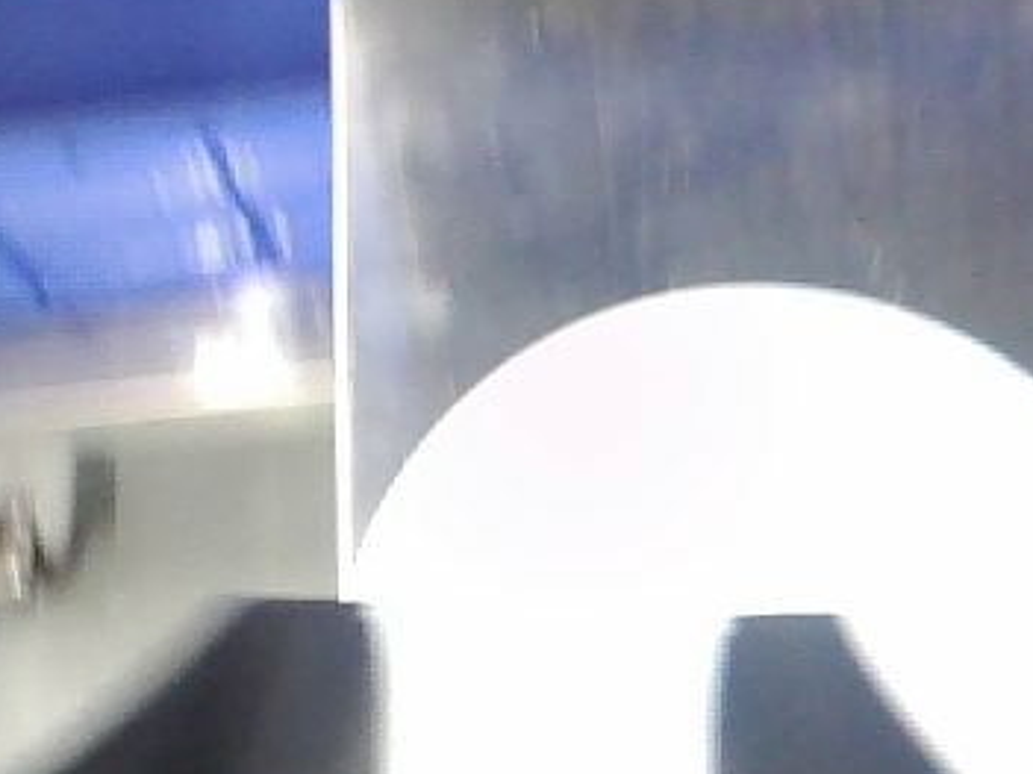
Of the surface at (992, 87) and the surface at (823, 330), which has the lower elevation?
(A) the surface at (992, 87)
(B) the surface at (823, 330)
A

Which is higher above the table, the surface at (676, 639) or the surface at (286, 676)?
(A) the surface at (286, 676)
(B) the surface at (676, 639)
A

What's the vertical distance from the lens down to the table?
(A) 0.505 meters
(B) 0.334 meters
B

